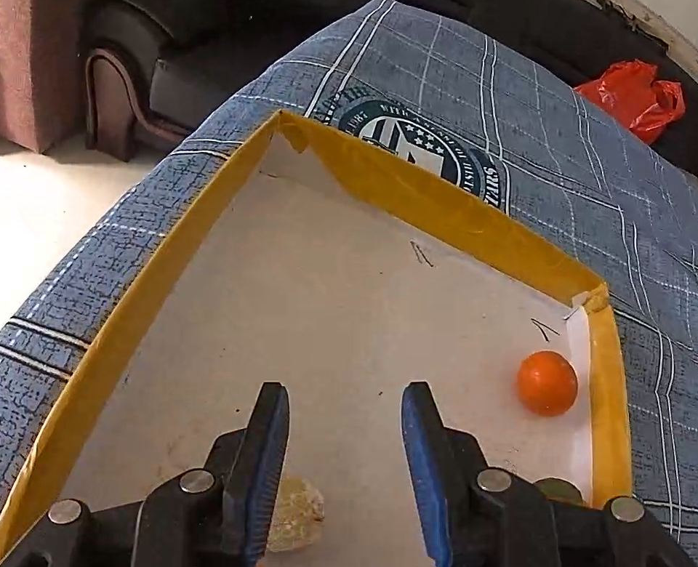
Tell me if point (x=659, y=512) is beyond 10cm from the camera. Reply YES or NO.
YES
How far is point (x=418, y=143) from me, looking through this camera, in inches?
13.3in
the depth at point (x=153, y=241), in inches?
8.0in
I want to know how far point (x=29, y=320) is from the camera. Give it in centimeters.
16.0cm
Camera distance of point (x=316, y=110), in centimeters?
31.2cm
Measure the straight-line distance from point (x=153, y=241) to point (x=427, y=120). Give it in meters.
0.266m
